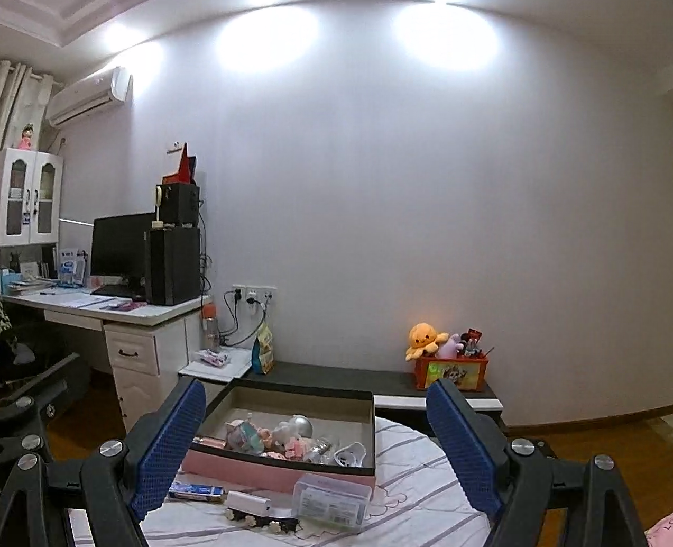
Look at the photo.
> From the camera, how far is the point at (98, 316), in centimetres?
113.9 cm
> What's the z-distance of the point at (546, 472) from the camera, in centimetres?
5.9 cm
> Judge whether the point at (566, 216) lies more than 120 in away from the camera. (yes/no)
No
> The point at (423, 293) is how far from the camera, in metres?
1.508 m
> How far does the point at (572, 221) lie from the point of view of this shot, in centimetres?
138.9 cm
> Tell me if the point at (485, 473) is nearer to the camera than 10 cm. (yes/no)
Yes
